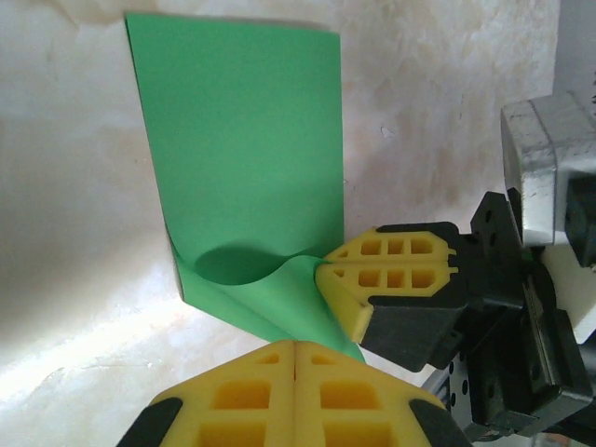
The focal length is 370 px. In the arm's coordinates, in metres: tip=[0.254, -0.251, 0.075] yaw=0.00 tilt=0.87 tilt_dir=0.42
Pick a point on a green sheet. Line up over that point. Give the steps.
Green sheet: at (240, 98)
Going straight down, the gripper lands at: (172, 302)
Error right in the picture ≈ 0.031 m
Error up in the picture ≈ 0.077 m
Picture right, in the arm's axes = (cos(yaw), sin(yaw)) = (cos(0.00), sin(0.00)) = (1.000, 0.000)
Picture up, in the arm's axes = (-sin(yaw), cos(yaw)) = (0.000, 1.000)
Move = error right * picture right + error up * picture up = 0.031 * (1.000, 0.000) + 0.077 * (0.000, 1.000) = (0.031, 0.077) m
New position = tip + move = (0.254, -0.251) + (0.031, 0.077) = (0.285, -0.174) m
Distance to move = sqrt(0.031^2 + 0.077^2) = 0.083 m
Lined up already (within 0.02 m)? 0.083 >= 0.02, so no
